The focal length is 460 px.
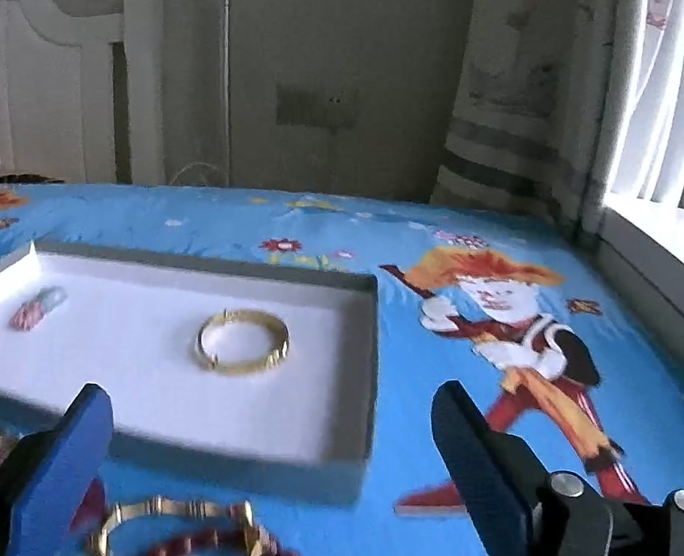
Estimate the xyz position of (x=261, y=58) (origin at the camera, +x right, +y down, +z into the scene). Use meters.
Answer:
(-0.164, -0.480, 0.923)

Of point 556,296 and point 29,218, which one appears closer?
point 556,296

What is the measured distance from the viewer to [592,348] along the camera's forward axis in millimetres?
330

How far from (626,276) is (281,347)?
0.374 metres

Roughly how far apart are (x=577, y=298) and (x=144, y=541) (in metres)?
0.401

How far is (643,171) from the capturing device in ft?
1.662

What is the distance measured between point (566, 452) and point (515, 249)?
29.9cm

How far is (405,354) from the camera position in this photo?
309mm

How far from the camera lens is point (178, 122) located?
97.3cm

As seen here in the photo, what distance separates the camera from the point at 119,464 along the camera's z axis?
196 millimetres

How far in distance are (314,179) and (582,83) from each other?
25.82 inches

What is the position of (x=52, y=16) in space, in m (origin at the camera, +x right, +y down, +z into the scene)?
(-0.673, -0.638, 0.822)

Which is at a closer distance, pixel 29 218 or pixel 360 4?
pixel 29 218

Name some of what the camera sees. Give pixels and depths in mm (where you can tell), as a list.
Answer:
- gold link bracelet (179,525)
- gold bangle (243,341)
- shallow white tray (134,330): 292 mm

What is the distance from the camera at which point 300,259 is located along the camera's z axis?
422 mm

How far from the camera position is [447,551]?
0.178 metres

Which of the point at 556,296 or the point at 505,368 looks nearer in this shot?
the point at 505,368

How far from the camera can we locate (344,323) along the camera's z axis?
0.324m
